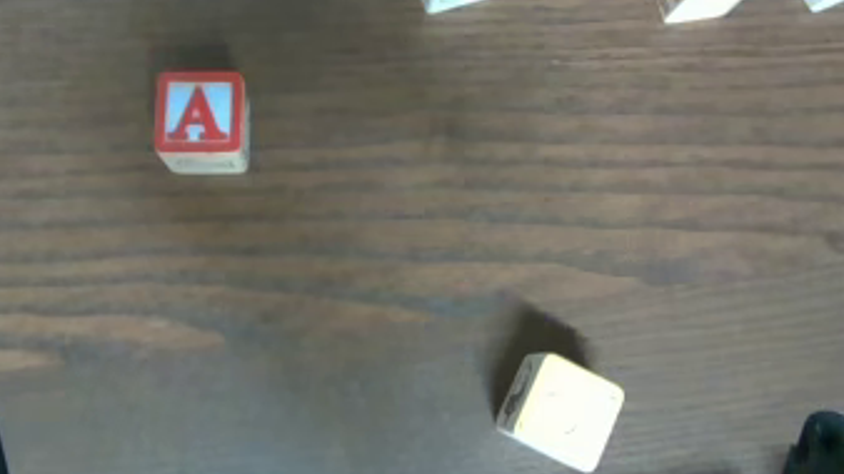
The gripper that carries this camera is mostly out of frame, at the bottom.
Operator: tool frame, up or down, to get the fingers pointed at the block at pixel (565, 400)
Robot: down
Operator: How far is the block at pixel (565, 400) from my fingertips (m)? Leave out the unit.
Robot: 0.192
